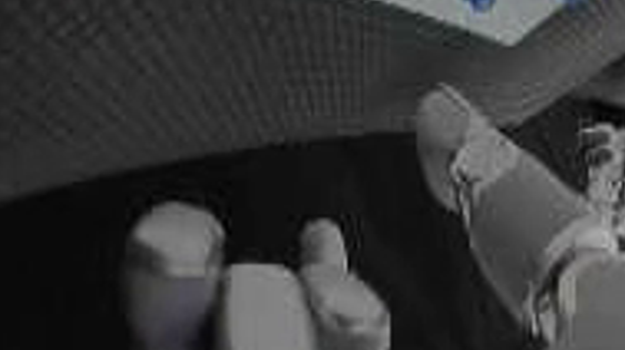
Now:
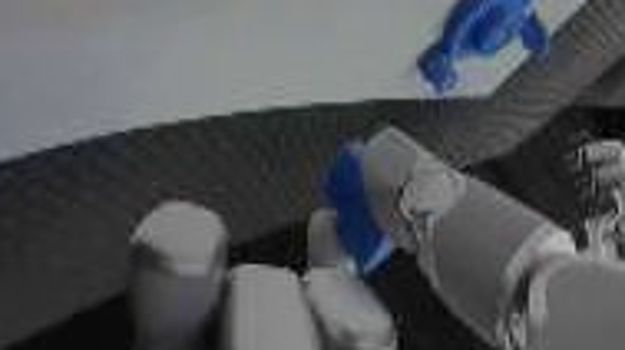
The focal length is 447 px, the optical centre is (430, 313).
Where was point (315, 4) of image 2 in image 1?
out of view
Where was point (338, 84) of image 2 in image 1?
out of view
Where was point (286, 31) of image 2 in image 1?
out of view
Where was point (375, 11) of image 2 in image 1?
out of view
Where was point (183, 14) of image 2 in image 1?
out of view
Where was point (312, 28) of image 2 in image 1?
out of view
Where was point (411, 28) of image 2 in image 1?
out of view
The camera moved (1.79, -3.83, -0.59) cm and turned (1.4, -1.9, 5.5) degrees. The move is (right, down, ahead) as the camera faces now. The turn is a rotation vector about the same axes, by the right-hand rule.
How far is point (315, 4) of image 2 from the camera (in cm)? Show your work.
Match in image 1: out of view, so can't triangulate
Depth ≈ 15.7 cm
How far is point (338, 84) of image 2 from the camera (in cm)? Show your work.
Match in image 1: out of view, so can't triangulate
Depth ≈ 22.4 cm
